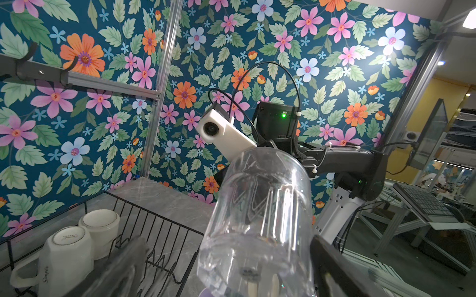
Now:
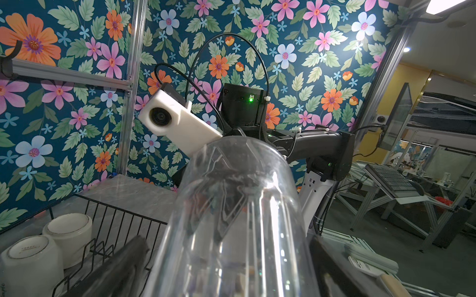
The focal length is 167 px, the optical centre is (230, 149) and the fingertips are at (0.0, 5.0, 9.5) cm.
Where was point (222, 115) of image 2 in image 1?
[257, 129]
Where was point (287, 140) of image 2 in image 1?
[318, 152]
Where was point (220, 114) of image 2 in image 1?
[256, 128]
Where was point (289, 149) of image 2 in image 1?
[319, 160]
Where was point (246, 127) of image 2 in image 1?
[278, 139]
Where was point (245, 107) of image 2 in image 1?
[278, 121]
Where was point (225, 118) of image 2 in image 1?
[260, 131]
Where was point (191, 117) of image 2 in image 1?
[233, 130]
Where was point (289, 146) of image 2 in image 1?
[319, 157]
